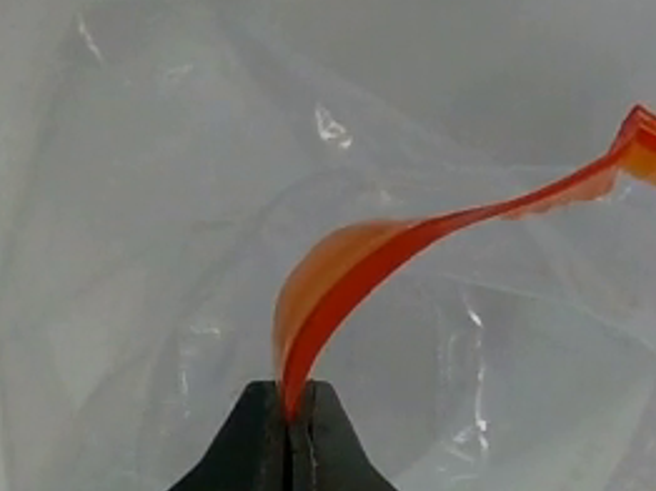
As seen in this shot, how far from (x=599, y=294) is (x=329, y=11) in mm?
136

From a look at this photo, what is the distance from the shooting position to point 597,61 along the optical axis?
346 millimetres

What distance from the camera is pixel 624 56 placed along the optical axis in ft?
1.14

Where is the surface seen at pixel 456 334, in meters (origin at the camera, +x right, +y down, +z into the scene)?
(0.045, 0.031, 0.343)

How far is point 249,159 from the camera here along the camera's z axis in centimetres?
33.6

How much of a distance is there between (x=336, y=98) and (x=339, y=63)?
12 mm

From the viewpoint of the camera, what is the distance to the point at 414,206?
33.8 centimetres

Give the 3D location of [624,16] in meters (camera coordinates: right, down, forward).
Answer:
(0.102, -0.079, 0.346)

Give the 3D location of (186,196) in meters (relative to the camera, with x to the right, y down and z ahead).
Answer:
(-0.049, -0.017, 0.335)

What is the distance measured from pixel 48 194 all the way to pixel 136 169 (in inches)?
1.23

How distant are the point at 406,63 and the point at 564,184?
6.9 centimetres

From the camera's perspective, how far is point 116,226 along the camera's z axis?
333 millimetres

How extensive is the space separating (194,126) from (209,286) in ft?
0.18

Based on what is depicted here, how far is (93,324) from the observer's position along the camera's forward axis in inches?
13.13

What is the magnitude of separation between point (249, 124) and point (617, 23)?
0.13 metres

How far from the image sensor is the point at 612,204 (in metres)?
0.35

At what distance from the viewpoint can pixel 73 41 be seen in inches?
13.02

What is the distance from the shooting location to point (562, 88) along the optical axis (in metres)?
0.34
